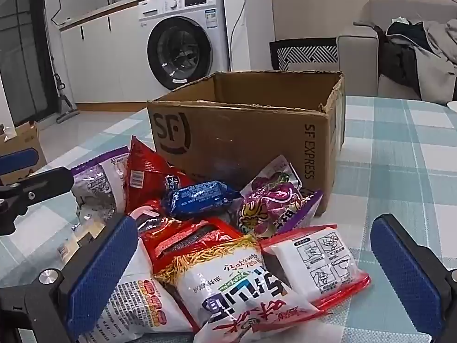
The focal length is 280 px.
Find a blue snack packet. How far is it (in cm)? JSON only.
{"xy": [206, 196], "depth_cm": 24.3}
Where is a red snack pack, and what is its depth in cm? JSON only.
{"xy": [152, 176], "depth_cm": 26.9}
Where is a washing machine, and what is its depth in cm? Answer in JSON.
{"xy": [183, 38], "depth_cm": 167.2}
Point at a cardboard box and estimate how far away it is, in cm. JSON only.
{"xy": [221, 125], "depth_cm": 25.3}
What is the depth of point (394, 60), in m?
1.105
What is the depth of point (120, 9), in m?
1.784
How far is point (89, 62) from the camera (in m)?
2.108
